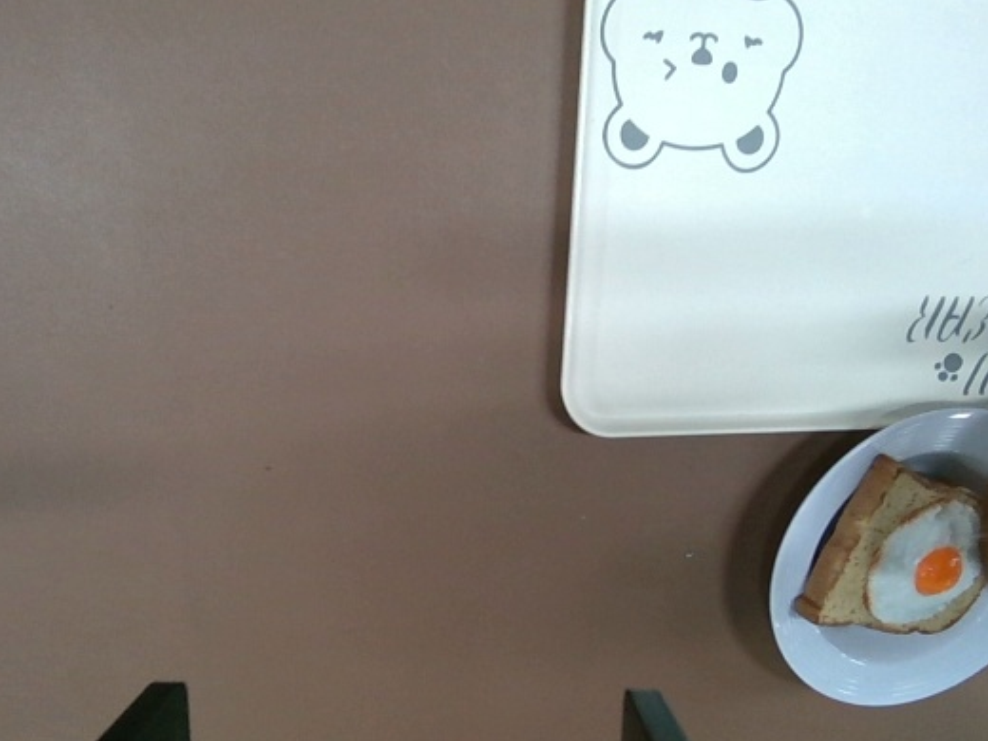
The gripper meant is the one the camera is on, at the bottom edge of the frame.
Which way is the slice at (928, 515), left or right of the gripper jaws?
right

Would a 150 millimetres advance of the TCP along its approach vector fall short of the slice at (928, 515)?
yes

